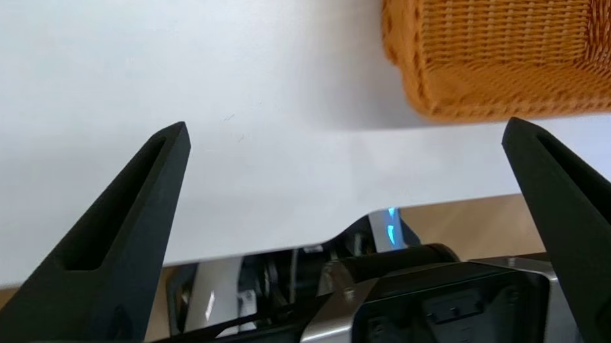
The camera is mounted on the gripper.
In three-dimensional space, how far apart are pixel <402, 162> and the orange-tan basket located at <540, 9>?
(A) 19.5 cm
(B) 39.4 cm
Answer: A
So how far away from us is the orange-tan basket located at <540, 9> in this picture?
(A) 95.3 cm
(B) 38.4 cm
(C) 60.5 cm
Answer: B
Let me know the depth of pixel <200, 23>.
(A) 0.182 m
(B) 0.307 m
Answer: B
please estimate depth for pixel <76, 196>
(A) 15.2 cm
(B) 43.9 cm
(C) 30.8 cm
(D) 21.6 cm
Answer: C
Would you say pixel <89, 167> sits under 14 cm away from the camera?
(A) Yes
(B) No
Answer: B
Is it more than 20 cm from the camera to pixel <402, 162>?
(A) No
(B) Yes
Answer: B
